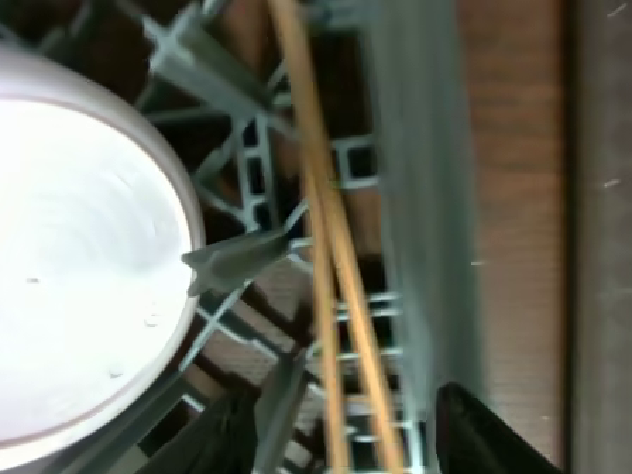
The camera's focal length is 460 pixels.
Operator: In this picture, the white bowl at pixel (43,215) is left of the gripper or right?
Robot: left
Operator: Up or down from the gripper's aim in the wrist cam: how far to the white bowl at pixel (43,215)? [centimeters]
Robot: 3.2 centimetres up
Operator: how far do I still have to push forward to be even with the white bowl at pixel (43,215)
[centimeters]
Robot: 2.9 centimetres
